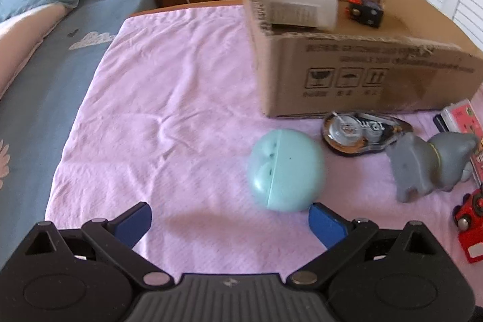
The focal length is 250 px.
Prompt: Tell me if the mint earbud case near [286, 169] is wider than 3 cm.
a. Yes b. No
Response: a.

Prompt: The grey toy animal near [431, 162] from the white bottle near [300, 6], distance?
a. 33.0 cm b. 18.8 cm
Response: b.

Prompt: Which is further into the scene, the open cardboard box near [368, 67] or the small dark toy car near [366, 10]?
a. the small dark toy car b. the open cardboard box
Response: a.

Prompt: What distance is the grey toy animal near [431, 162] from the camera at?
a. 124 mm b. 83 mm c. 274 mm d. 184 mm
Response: a.

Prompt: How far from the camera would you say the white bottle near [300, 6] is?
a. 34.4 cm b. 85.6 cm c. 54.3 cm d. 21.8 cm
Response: d.

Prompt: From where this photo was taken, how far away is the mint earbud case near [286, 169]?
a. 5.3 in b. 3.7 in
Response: a.

